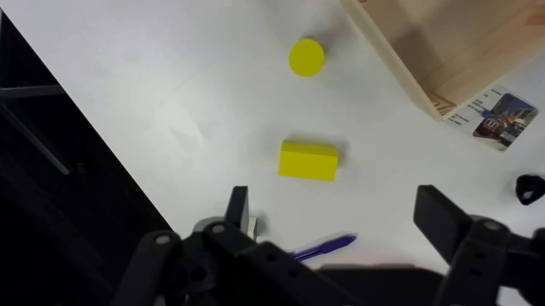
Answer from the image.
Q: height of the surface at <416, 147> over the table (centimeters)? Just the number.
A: 0.0
